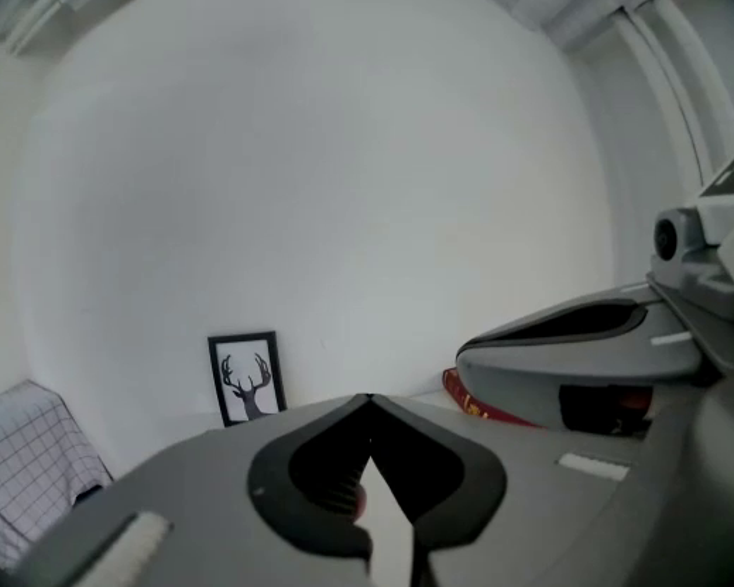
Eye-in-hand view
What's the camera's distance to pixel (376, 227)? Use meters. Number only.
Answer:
0.421
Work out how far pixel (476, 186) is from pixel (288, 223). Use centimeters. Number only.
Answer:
42.6
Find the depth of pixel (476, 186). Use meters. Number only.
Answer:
0.431
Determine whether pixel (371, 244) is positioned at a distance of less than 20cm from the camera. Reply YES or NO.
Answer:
NO
